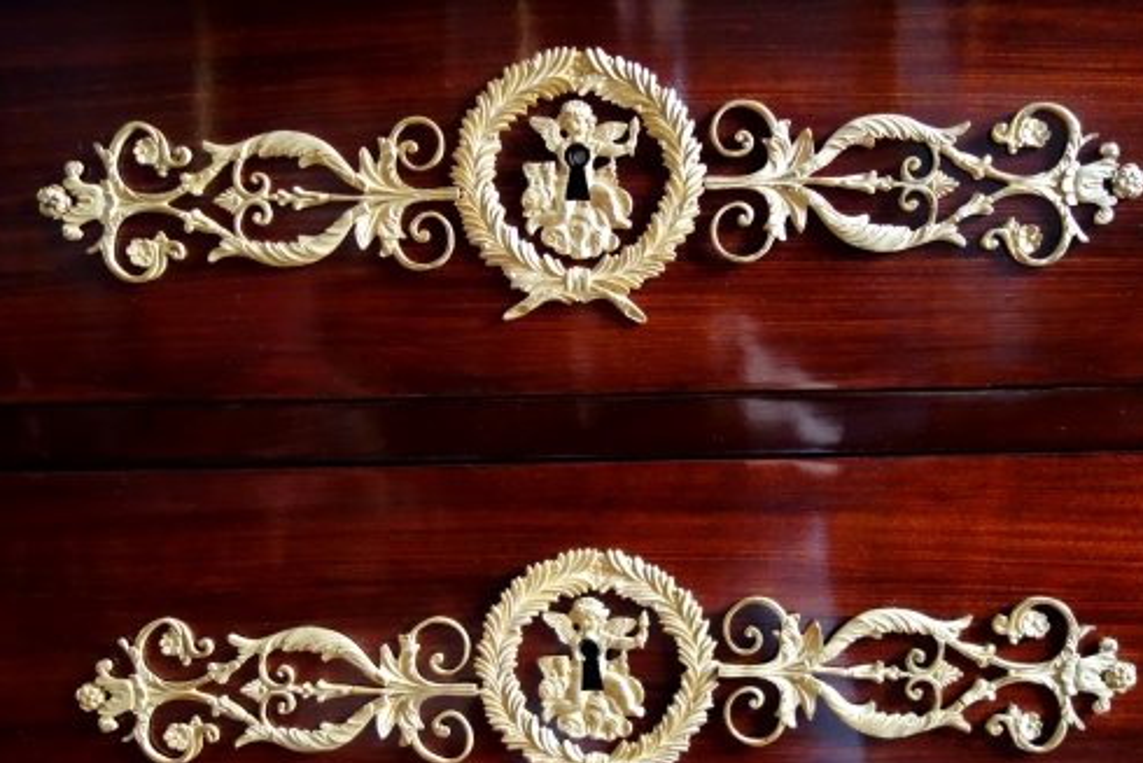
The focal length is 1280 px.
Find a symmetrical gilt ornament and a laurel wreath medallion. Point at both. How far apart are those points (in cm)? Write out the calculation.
Symmetrical gilt ornament: pixel (588, 187), depth ≈ 31.3 cm
Laurel wreath medallion: pixel (526, 250), depth ≈ 31.3 cm
Gap in the image plane ≈ 2.2 cm
Depth gap = 31.3 - 31.3 = 0.0 cm
Total distance = sqrt(gap in the image plane^2 + depth gap^2) = sqrt(2.2^2 + 0.0^2) = 2.2 cm
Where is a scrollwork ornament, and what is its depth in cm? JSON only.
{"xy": [598, 680], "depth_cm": 32.6}
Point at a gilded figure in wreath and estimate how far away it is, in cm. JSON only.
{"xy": [579, 183], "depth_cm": 31.4}
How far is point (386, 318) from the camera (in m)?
0.318
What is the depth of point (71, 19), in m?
0.316
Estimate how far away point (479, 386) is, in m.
0.318
